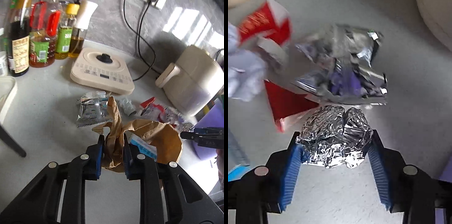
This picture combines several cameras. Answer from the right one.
Please check if the foil ball at 334,140's width goes beyond 0.026 meters.
A) Yes
B) No
Answer: A
Estimate how far from the lens the foil ball at 334,140 is.
A) 0.05 meters
B) 0.01 meters
C) 0.02 meters
D) 0.11 meters
Answer: D
Say the depth of the counter at 334,215.
A) 0.47 meters
B) 0.24 meters
C) 0.12 meters
Answer: C
